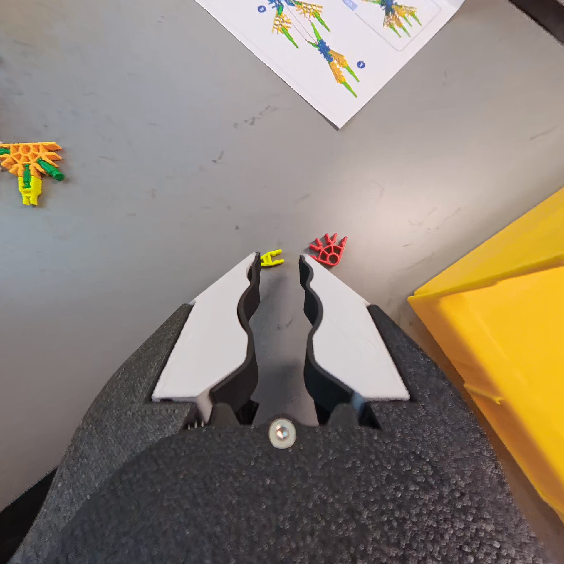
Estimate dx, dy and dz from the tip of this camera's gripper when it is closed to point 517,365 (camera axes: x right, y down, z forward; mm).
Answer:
(169, 75, 17)

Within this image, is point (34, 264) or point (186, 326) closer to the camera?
point (186, 326)

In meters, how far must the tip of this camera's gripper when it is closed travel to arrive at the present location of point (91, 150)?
0.163

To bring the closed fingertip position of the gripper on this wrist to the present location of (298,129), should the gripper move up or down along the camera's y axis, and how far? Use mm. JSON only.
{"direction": "up", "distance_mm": 103}

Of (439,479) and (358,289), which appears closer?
(439,479)

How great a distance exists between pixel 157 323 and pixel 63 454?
102 millimetres

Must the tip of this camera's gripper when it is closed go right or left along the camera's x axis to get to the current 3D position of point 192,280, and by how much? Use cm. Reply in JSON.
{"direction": "left", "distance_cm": 6.3}

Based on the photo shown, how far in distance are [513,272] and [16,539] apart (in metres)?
0.280

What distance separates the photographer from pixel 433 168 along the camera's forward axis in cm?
18.4

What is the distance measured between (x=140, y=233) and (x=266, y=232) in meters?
0.090

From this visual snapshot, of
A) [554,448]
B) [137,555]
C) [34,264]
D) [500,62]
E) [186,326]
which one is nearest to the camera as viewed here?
[137,555]

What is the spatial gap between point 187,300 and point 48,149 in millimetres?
147

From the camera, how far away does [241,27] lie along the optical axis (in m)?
0.187

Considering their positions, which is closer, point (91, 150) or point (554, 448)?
point (554, 448)

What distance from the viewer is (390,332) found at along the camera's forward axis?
0.272 feet

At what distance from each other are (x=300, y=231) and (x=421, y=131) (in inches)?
4.96

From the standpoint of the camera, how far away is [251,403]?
162mm

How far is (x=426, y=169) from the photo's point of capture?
18.3 centimetres

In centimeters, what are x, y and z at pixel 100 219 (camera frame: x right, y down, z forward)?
(-12.9, -4.5, 16.9)

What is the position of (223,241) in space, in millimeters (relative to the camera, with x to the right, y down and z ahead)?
(-42, -29, 172)

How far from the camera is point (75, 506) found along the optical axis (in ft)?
0.146

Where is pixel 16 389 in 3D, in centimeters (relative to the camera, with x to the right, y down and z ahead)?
(-17.6, 7.1, 15.6)

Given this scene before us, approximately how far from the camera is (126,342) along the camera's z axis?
162 millimetres

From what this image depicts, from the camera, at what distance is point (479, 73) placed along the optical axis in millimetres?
192

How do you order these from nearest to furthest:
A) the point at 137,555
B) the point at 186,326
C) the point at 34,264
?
the point at 137,555 < the point at 186,326 < the point at 34,264

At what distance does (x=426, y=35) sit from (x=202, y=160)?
0.686 ft

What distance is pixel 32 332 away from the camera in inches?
6.30
